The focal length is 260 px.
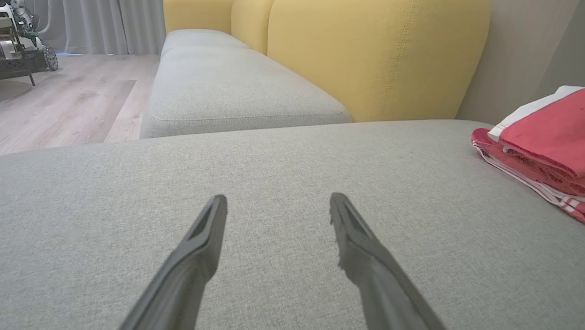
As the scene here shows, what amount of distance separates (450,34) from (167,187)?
73.4 cm

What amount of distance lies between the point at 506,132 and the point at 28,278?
22.14 inches

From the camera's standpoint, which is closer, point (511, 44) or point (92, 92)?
point (511, 44)

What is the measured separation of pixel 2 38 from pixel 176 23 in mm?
1364

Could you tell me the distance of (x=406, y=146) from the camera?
1.419ft

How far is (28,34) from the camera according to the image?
1.913 meters

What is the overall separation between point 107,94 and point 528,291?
214.0 cm

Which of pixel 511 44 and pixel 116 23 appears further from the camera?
pixel 116 23

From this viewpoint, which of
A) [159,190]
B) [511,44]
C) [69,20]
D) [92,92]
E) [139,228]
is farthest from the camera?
[69,20]

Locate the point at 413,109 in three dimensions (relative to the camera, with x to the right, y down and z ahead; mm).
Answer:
(330, -153, 736)

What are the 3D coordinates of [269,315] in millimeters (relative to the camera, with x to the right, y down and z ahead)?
(-16, 106, 185)

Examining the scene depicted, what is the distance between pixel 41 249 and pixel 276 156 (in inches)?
10.39

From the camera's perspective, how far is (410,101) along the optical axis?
72.2 centimetres

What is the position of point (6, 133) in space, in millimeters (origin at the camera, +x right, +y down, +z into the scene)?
(-1363, -149, 1105)

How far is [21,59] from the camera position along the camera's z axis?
1.833m

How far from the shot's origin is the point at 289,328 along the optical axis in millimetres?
180

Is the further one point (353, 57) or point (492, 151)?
point (353, 57)

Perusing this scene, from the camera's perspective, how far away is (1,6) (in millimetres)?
1684

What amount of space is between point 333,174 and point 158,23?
3.538 m

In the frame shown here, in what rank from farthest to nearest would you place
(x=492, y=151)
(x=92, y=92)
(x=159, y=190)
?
1. (x=92, y=92)
2. (x=492, y=151)
3. (x=159, y=190)

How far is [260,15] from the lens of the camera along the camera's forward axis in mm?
1573

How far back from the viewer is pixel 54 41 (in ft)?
8.781

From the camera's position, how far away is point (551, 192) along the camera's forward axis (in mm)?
346
